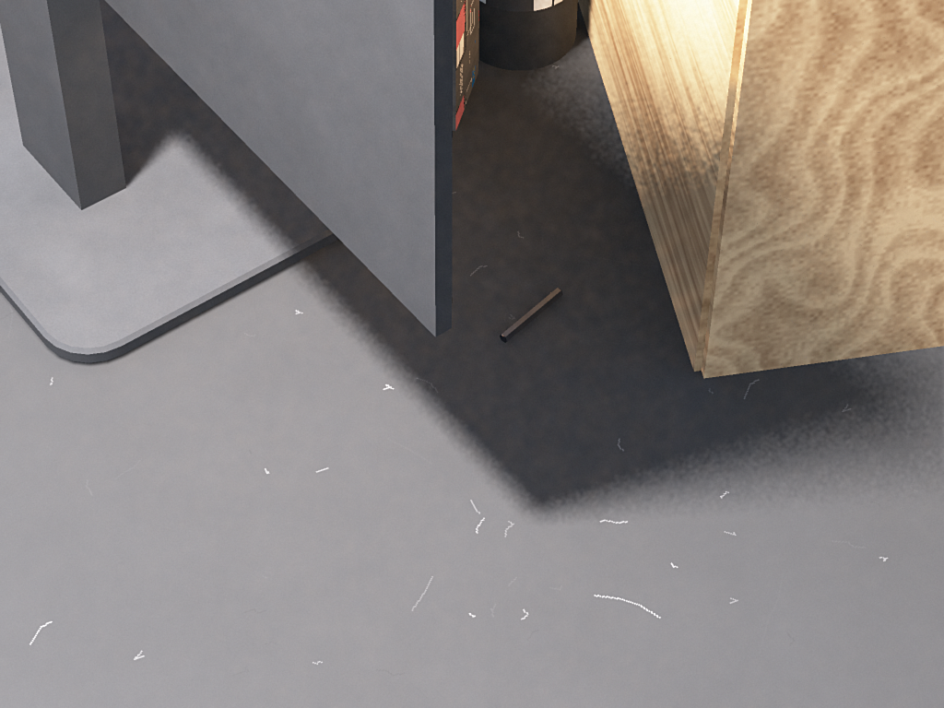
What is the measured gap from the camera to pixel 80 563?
103.3cm

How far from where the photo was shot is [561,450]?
107.5 cm

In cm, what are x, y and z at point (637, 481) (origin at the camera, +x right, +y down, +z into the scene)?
(7.3, 5.6, 106.4)

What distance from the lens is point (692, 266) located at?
107.9 centimetres

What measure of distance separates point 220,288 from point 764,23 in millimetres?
311

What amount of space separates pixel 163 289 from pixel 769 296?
0.918 ft

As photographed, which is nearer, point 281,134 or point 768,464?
point 281,134

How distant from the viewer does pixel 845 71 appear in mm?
968

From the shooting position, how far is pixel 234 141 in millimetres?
1185

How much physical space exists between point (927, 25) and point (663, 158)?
7.24 inches

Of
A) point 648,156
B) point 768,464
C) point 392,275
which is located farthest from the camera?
point 648,156

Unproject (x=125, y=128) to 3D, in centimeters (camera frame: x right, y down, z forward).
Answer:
(-17.1, -11.1, 119.0)

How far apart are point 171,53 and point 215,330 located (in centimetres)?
14.5

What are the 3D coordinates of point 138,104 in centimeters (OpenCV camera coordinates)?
(-16.6, -12.4, 120.1)

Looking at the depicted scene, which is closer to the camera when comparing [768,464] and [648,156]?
[768,464]

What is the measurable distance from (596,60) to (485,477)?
27.5 cm

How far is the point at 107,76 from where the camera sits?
1.11 meters

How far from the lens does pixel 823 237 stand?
104.3 centimetres

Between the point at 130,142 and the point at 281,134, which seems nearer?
the point at 281,134

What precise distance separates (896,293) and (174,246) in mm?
336

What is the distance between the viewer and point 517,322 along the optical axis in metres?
1.12

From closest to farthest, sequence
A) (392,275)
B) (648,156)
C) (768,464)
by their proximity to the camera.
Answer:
(392,275)
(768,464)
(648,156)

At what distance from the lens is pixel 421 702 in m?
0.99
